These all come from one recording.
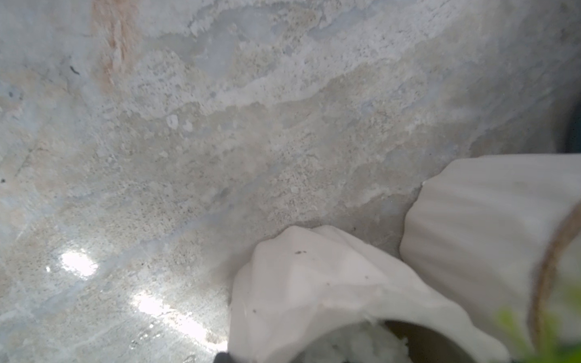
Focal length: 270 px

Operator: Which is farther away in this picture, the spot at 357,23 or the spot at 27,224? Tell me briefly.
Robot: Probably the spot at 357,23.
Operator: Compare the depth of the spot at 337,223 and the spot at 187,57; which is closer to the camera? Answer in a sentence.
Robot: That's the spot at 187,57.
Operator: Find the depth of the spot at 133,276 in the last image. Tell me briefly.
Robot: Estimated at 12.4 centimetres.
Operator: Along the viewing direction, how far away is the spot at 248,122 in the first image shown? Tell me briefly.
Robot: 13.7 centimetres or so.
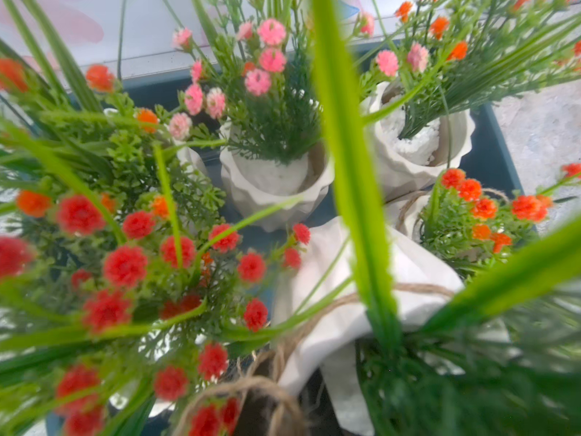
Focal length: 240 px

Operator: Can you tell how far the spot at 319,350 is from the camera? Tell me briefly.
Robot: 7.5 centimetres.
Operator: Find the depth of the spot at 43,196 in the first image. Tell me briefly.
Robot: 10.9 centimetres, roughly.
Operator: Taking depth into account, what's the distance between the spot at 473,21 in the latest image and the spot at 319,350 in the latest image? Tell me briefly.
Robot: Around 17.2 centimetres.
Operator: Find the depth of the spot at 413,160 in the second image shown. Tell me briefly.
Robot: 20.8 centimetres.
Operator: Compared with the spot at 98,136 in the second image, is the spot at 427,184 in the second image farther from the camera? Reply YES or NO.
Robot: YES
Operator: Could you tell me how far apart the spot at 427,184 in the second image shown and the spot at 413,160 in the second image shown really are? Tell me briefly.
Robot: About 2.3 centimetres.
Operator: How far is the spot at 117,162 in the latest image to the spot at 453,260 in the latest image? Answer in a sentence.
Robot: The distance is about 17.2 centimetres.
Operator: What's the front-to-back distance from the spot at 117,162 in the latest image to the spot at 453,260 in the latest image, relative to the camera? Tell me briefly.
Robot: 4.8 centimetres farther.
